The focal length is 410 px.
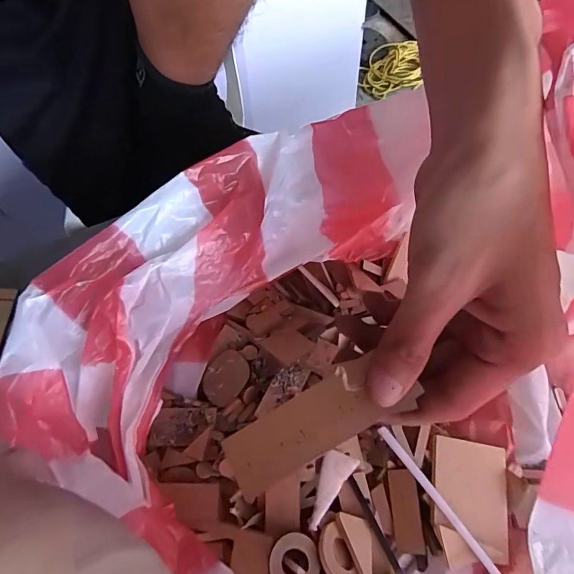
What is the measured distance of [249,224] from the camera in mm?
227

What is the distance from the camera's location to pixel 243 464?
17.2cm

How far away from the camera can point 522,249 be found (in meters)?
0.15

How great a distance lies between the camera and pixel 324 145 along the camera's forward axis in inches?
9.41

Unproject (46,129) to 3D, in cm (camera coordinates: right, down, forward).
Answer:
(-24.3, -15.9, 42.0)

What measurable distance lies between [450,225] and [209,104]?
32.0cm

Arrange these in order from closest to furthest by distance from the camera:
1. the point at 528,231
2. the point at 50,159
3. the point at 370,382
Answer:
the point at 528,231 < the point at 370,382 < the point at 50,159

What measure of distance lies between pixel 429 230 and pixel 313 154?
106 millimetres

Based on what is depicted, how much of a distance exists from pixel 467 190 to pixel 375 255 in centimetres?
15.4

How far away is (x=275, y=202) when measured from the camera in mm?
220

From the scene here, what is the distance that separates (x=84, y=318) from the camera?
0.21 metres

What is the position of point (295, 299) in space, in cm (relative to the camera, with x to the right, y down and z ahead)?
(0.5, 0.8, 27.2)

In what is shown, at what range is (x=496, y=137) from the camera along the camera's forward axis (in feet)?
0.48

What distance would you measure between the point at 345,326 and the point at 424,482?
0.10m

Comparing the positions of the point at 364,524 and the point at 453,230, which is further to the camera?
the point at 364,524

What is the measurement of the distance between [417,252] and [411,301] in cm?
1.9

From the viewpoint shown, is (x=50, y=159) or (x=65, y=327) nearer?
(x=65, y=327)

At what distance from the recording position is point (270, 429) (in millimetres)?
175

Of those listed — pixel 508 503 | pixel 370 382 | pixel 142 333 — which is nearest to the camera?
pixel 370 382

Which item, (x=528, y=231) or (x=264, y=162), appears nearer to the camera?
(x=528, y=231)

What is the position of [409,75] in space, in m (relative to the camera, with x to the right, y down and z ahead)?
(0.496, -0.856, 1.674)

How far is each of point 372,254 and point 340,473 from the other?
0.485 ft

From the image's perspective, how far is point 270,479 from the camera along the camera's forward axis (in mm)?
167
